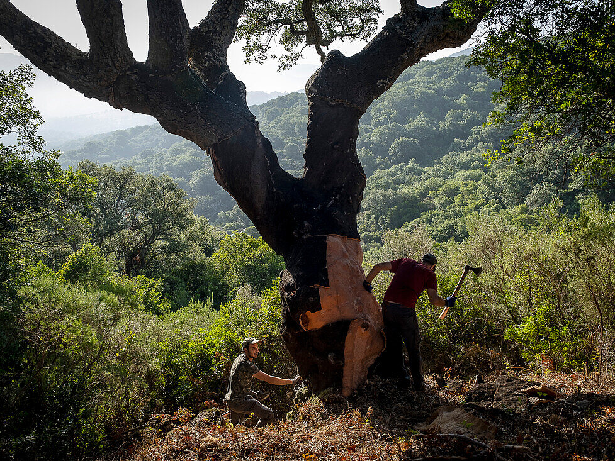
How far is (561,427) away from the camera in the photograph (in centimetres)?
272

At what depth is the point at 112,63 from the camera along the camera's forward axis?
4.34m

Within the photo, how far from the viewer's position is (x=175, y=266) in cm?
2489

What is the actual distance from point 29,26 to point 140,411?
5.54 metres

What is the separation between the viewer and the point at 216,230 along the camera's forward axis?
128ft

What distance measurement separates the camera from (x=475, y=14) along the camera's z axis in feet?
15.2

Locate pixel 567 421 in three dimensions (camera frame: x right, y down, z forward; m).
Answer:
(2.16, 1.58, 2.80)

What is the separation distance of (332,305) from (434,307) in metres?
3.06

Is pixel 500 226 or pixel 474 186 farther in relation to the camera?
pixel 474 186

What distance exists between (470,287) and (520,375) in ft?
8.79

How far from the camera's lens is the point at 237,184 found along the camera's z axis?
15.8 ft

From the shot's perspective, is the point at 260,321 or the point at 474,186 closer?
the point at 260,321

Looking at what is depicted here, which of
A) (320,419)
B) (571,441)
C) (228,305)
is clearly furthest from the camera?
(228,305)

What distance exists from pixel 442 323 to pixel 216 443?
14.5ft

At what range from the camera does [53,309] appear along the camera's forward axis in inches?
308

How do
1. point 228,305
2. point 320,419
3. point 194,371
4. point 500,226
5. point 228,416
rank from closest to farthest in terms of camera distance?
point 320,419, point 228,416, point 194,371, point 228,305, point 500,226

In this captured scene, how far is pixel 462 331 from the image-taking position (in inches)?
247

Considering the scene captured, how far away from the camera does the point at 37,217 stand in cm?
636

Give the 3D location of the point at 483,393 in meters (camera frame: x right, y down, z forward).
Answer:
(1.88, 1.74, 3.62)

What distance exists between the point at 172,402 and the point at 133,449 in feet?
5.02

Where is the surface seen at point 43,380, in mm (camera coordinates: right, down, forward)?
(-4115, 2335, 5447)

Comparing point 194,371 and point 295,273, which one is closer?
point 295,273

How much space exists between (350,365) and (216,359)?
3145 mm
